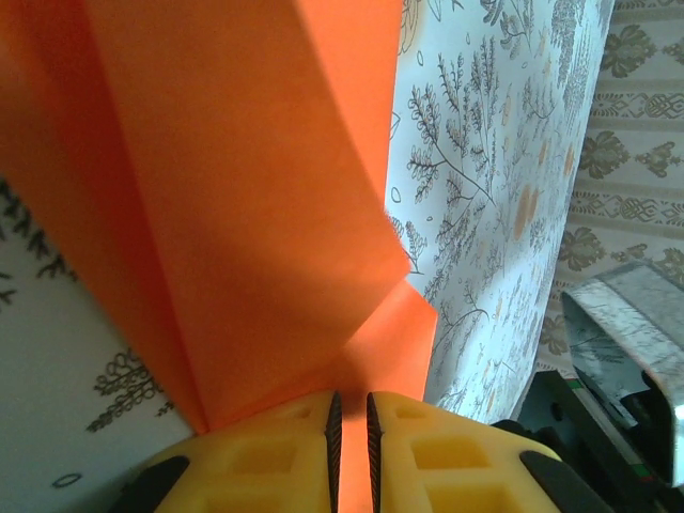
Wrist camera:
range the point at (572, 80) to the point at (548, 233) (inches) = 6.0
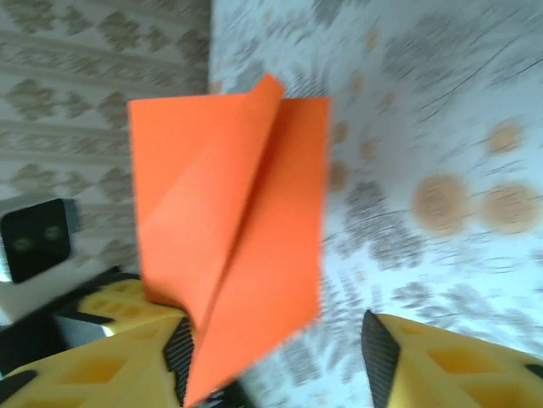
range the point at (404, 123) to the point at (248, 178) (inches) = 5.8
